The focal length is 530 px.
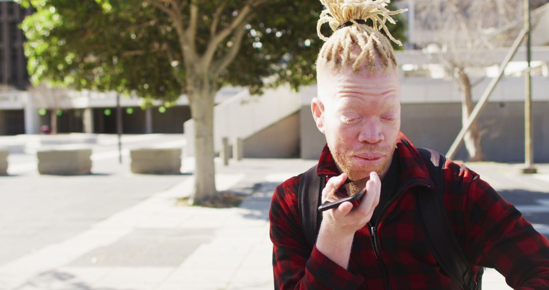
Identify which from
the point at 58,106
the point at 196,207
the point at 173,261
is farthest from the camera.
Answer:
the point at 58,106

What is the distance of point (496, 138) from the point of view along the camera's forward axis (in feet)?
69.5

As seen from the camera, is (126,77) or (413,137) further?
(413,137)

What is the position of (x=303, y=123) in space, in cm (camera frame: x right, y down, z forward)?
(118, -87, 2167)

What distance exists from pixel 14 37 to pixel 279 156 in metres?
49.9

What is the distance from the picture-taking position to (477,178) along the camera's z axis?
1.58 meters

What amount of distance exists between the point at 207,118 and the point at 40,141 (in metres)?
28.3

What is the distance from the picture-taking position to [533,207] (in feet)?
33.6

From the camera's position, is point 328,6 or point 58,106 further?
point 58,106

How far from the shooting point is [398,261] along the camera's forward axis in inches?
61.7

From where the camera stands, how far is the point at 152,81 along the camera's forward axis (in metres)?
13.7

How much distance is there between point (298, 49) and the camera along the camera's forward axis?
1190cm

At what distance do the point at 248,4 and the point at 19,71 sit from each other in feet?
195

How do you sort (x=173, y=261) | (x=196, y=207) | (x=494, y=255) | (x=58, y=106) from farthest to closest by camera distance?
(x=58, y=106) → (x=196, y=207) → (x=173, y=261) → (x=494, y=255)

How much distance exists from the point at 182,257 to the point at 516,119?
58.3 feet

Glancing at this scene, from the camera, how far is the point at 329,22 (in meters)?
1.63

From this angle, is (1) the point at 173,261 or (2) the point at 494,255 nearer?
(2) the point at 494,255

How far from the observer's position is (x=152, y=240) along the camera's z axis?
8297mm

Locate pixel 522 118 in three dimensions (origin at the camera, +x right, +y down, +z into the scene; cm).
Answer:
(988, -104, 2098)

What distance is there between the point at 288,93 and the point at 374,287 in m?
22.4

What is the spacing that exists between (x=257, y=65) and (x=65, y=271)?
792 centimetres

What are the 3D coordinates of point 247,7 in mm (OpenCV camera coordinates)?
(-548, -2815, 10836)

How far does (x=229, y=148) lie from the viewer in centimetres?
2286
